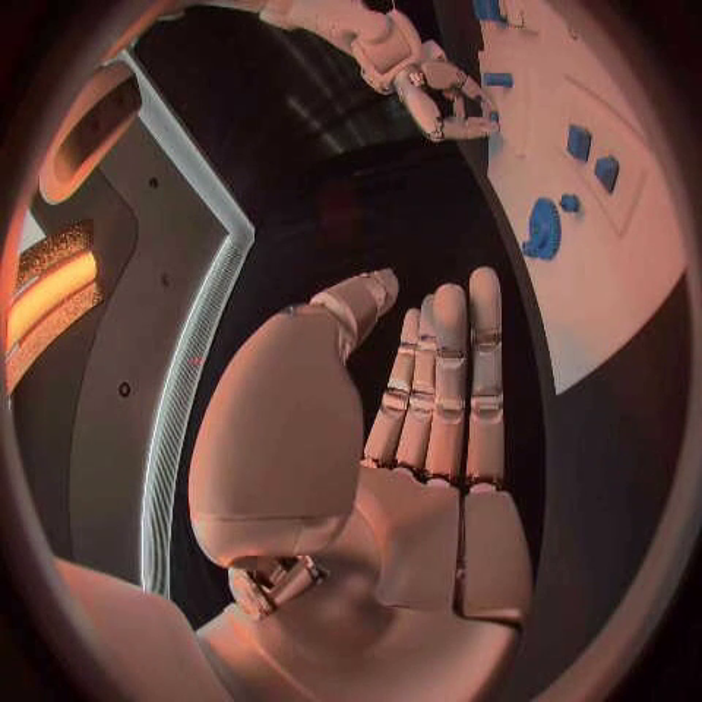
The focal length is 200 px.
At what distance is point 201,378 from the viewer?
1.115 metres

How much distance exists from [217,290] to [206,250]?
0.914 feet

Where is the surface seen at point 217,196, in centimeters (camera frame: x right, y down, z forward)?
(-113.7, -103.8, 123.6)

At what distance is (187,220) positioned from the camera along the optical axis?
3.458ft

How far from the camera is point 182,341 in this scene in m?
1.017

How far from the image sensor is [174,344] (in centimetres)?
99.1

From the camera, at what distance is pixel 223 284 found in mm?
1285

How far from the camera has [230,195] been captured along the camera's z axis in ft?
4.386

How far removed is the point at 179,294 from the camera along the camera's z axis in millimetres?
1028

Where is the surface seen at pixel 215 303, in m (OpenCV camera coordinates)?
(-1.005, -0.280, 1.232)

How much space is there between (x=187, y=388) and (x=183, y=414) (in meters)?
0.143

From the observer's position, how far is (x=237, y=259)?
139.6 cm

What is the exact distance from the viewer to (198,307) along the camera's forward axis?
1121 mm

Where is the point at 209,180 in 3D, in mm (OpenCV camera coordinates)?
(-1203, -1150, 1168)
